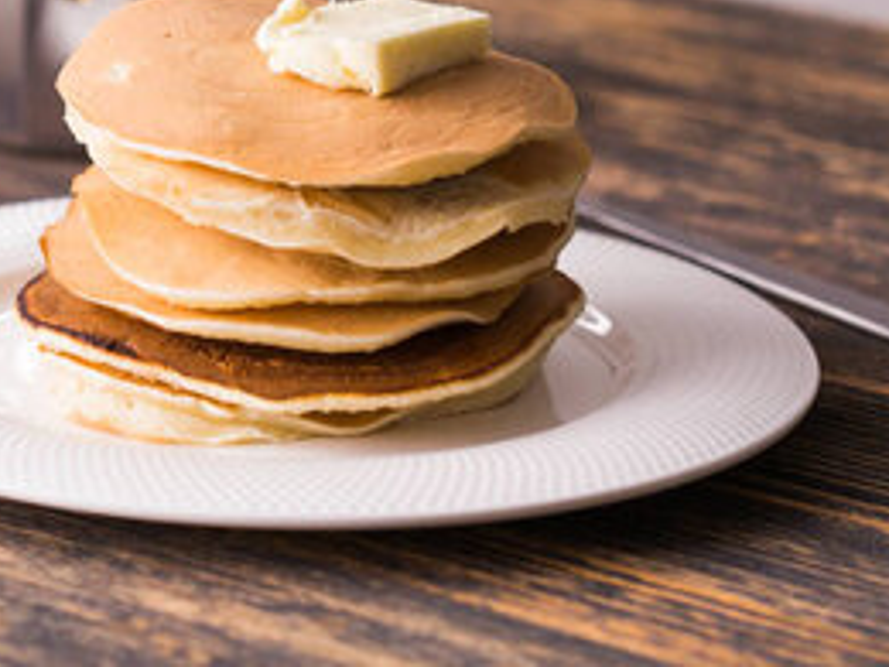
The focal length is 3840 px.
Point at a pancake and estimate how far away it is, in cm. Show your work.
Position in the image: (306, 371)
Edges: (39, 343), (538, 357)
Size in pixels = √((538 − 39)² + (357 − 343)²) = 499 px
True size ≈ 9.7 cm
Depth = focal length × true size ÷ size in pixels = 3840 × 9.7 ÷ 499 = 74.6 cm
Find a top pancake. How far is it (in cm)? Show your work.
Position in the image: (278, 114)
Edges: (59, 73), (565, 128)
Size in pixels = √((565 − 59)² + (128 − 73)²) = 509 px
True size ≈ 9.9 cm
Depth = focal length × true size ÷ size in pixels = 3840 × 9.9 ÷ 509 = 74.7 cm
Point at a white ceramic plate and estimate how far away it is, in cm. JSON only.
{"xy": [524, 456], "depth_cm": 72.9}
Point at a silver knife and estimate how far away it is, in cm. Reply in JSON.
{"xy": [801, 289], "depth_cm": 85.0}
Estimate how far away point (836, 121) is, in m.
0.980
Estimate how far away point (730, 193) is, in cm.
92.5
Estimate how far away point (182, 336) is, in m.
0.750
